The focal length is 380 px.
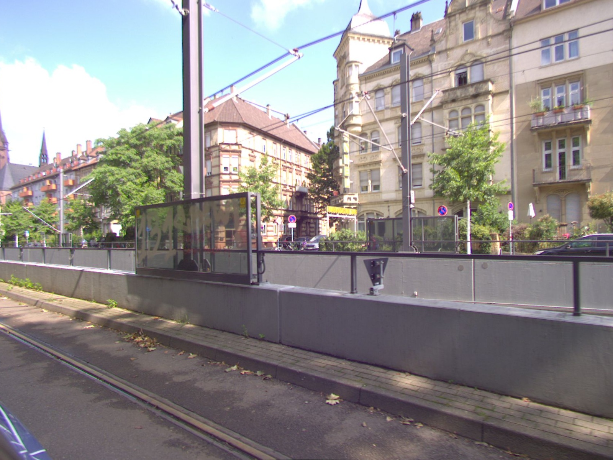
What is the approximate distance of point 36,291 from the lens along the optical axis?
9.96 m

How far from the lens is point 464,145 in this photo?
19389mm

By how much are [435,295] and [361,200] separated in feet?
79.0

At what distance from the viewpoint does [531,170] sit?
26.4m

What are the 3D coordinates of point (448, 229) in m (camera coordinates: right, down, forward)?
(4.26, -0.02, 11.43)

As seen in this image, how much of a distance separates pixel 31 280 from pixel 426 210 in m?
27.1

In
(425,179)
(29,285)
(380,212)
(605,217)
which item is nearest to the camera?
(29,285)

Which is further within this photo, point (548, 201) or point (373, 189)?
point (373, 189)

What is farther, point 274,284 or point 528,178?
point 528,178

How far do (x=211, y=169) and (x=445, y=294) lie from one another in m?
42.4

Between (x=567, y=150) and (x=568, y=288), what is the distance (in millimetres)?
20186

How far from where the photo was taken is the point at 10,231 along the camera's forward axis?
70.1 meters

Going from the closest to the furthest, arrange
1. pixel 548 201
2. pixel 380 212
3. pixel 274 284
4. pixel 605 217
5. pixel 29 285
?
pixel 29 285, pixel 274 284, pixel 605 217, pixel 548 201, pixel 380 212

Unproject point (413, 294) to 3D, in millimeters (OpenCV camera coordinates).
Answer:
(3339, 1950, 11892)

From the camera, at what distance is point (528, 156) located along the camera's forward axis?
2652 centimetres

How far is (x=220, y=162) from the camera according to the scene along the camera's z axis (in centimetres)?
4745

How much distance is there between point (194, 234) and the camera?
5.82 m

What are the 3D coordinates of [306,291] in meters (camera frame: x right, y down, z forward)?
(0.01, 2.27, 14.55)

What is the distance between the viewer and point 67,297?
8.79 m

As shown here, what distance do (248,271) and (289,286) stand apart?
10.4m

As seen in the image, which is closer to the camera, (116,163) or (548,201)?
(548,201)

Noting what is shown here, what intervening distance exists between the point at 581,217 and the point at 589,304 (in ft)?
63.4

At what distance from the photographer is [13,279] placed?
11.6 m
